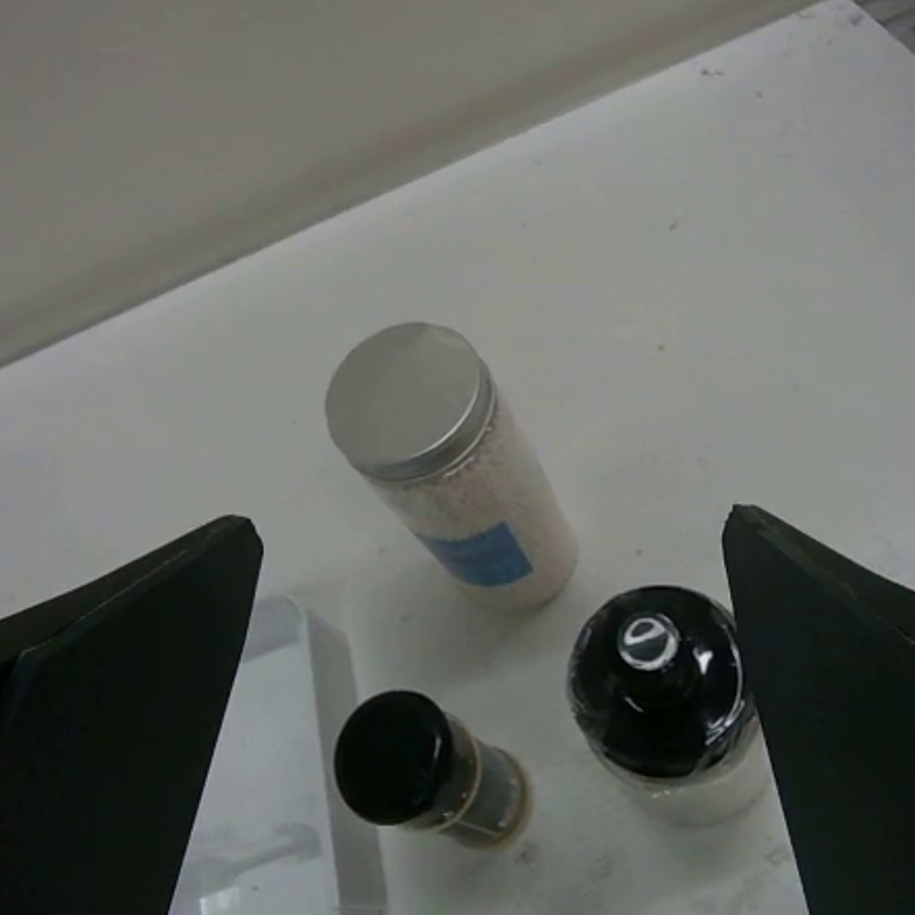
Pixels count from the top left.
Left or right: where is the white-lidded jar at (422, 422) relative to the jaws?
Left
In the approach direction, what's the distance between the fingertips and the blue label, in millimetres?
89 mm
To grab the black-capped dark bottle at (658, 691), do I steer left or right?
Right
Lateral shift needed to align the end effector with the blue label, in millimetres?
Left 8 mm
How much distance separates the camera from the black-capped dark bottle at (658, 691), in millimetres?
229 mm
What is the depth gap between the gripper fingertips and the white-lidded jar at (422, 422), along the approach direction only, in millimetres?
93 mm
